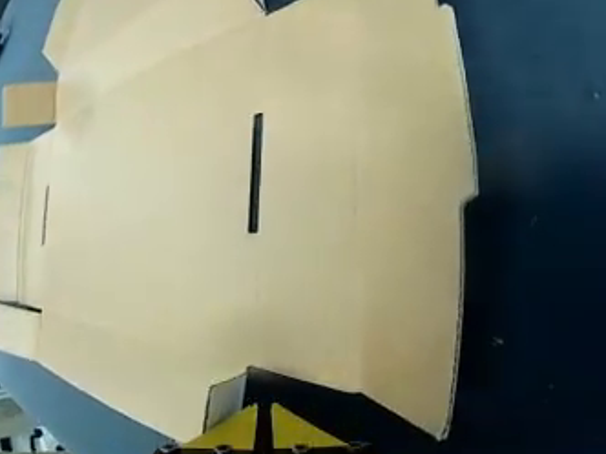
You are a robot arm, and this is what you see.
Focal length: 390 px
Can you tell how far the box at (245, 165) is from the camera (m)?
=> about 0.14 metres
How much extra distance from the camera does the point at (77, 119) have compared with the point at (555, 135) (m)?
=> about 0.13 metres
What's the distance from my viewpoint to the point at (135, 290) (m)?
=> about 0.17 metres
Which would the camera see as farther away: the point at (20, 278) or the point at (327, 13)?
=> the point at (20, 278)
